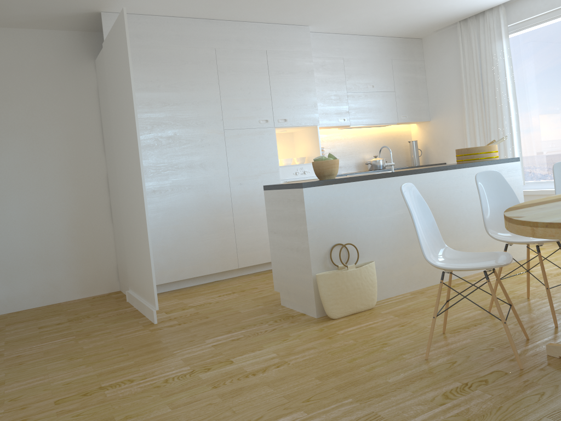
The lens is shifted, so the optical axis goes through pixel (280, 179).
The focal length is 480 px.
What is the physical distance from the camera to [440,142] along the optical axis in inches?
262

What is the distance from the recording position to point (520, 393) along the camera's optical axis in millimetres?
2034

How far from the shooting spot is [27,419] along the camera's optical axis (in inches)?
89.8

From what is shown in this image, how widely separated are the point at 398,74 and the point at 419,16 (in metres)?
0.97

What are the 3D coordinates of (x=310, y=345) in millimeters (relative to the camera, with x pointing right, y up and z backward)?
(180, -976, -2866)

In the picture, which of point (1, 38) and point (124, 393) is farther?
point (1, 38)

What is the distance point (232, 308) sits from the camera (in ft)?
12.7

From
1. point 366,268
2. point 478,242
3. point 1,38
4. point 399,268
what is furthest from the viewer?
point 1,38

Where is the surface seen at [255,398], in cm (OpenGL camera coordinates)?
(-12, -101, -224)

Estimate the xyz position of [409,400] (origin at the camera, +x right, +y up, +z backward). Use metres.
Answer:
(0.55, -0.94, -2.08)

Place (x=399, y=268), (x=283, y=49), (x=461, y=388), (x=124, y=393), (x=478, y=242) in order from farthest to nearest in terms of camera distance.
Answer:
(x=283, y=49) → (x=478, y=242) → (x=399, y=268) → (x=124, y=393) → (x=461, y=388)

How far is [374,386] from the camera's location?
2240 millimetres

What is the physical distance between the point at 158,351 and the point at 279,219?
1.27m

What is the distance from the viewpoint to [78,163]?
4.91m

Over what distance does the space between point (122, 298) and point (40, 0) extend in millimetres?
2765

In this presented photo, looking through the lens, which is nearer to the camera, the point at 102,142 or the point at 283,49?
the point at 102,142

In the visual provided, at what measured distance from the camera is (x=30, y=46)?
475 centimetres

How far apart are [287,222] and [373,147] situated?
11.4ft

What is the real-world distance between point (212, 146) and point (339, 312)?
7.73 ft

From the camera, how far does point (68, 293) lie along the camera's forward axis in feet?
15.8

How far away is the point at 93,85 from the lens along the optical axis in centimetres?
501

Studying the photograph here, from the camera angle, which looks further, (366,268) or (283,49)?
(283,49)

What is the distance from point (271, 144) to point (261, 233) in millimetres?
978
